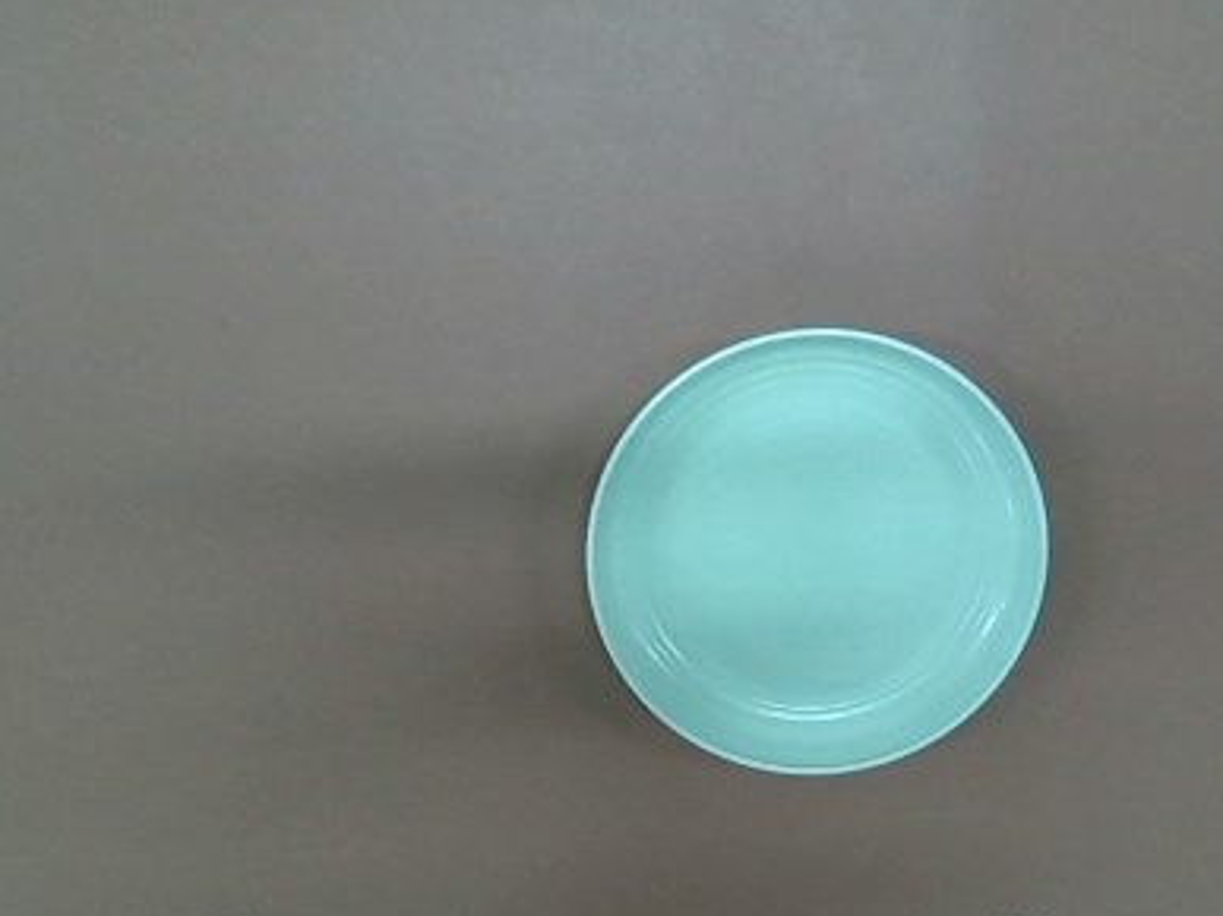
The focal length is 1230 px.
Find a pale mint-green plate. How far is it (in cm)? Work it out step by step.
Position in the image: (816, 519)
Opposite edges: (589, 551), (1047, 551)
Apparent span = 1047 − 589 = 458 px
Actual span ≈ 19.5 cm
Depth = focal length × actual span / apparent span = 1230 × 19.5 / 458 = 52.4 cm
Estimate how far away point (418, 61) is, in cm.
49.6
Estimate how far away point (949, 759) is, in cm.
56.9
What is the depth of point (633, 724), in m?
0.560
